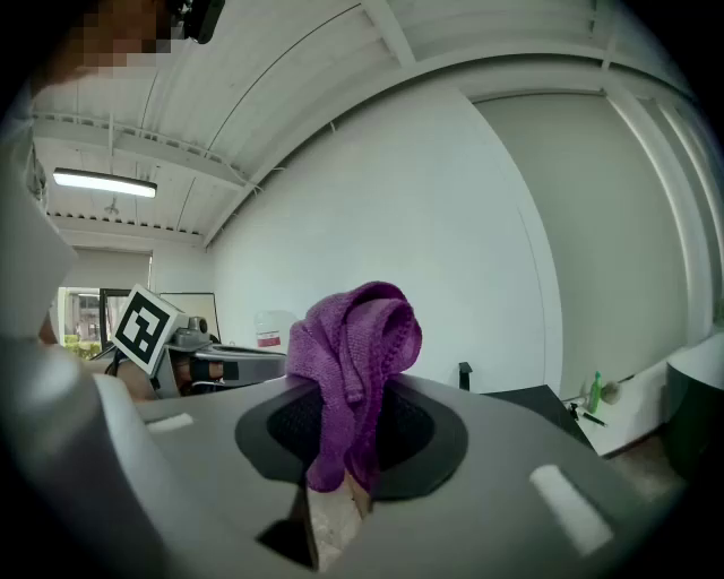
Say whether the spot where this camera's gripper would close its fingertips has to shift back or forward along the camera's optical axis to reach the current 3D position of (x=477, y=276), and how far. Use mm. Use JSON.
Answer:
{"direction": "forward", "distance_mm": 606}

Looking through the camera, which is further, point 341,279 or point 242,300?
point 242,300

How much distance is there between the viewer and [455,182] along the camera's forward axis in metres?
0.748

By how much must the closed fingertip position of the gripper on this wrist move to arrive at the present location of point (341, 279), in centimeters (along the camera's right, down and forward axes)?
(-13.1, -9.8, 99.1)

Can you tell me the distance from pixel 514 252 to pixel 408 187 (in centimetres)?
64.3

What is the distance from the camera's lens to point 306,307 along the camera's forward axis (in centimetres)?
126.7

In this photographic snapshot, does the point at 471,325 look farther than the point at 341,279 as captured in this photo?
No

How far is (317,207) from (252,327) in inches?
59.02

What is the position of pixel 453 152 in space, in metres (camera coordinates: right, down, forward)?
(0.505, -0.751, 0.739)

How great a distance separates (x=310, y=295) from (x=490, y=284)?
1.129 metres

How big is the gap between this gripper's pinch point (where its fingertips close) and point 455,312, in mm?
801

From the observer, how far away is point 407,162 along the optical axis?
2.834 ft

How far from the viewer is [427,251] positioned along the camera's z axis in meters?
0.830

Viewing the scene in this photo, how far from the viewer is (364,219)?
1.009 meters

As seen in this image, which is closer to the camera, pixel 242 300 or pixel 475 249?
pixel 475 249

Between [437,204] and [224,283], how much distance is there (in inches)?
117.33

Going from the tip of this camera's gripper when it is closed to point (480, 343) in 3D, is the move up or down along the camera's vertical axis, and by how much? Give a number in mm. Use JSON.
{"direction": "down", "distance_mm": 216}

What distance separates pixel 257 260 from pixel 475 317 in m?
1.972

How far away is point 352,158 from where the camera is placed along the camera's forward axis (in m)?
1.056

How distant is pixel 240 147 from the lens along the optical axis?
124.4cm

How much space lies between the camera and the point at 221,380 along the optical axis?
0.139m

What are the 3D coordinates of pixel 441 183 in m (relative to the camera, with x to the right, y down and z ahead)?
(0.423, -0.550, 0.782)

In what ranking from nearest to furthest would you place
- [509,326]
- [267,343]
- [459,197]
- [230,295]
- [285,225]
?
[509,326] < [459,197] < [267,343] < [285,225] < [230,295]

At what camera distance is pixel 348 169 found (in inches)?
42.10

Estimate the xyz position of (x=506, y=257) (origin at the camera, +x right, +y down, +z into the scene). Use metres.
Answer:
(0.663, -0.136, 0.646)

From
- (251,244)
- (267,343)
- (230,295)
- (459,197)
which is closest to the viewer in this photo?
(459,197)

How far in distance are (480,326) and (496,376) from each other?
267mm
